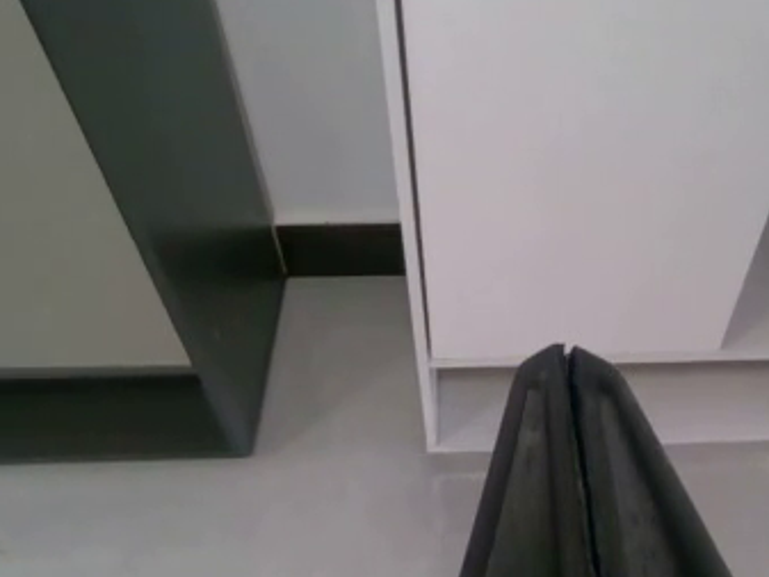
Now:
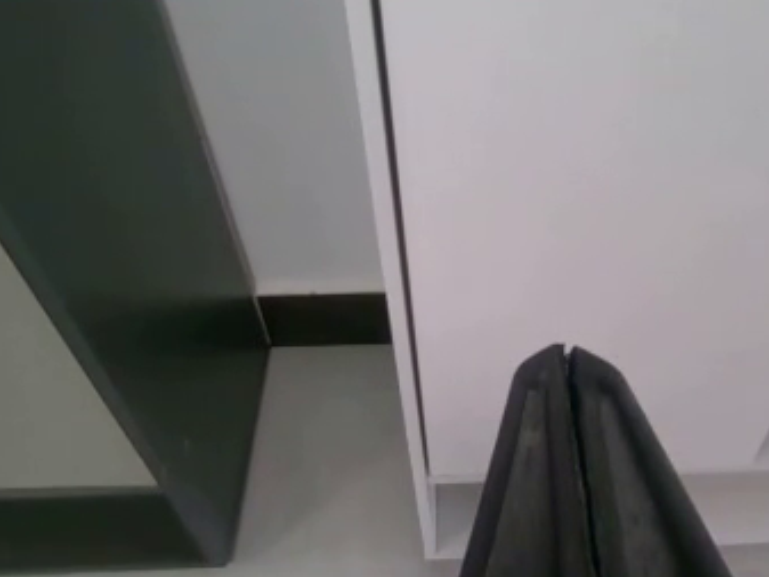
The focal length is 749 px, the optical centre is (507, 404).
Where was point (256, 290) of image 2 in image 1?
[275, 220]
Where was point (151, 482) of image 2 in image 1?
[191, 369]
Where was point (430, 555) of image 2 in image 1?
[431, 447]
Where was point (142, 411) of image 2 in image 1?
[182, 293]
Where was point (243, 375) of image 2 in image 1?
[263, 296]
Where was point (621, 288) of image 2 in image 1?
[594, 168]
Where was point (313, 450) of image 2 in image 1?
[327, 363]
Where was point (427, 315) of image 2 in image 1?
[430, 194]
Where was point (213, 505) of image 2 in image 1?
[239, 397]
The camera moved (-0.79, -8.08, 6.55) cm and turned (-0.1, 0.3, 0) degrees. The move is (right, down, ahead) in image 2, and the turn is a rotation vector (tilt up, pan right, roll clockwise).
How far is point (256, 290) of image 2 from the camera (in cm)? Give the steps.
In image 1: (275, 220)
Lens distortion: small
Corrected for the turn = (275, 220) rotated by (0.1, -0.3, 0) degrees = (271, 218)
Shift in y = 218 - 290 = -72 px
Pixels from centre = 218 - 404 = -186 px
Depth = (focal length * move down - pixels from centre * move ahead) / shift = (749 * (-8.08) - (-186) * 6.55) / (-72) = (-6051.92 - (-1218.3)) / (-72) = -4833.62 / (-72) = 67.1 cm
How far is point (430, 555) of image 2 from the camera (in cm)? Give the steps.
In image 1: (431, 447)
Lens distortion: small
Corrected for the turn = (431, 447) rotated by (0.1, -0.3, 0) degrees = (427, 446)
Shift in y = 446 - 555 = -109 px
Pixels from centre = 446 - 404 = 42 px
Depth = (focal length * move down - pixels from centre * move ahead) / shift = (749 * (-8.08) - 42 * 6.55) / (-109) = (-6051.92 - 275.1) / (-109) = -6327.02 / (-109) = 58.0 cm
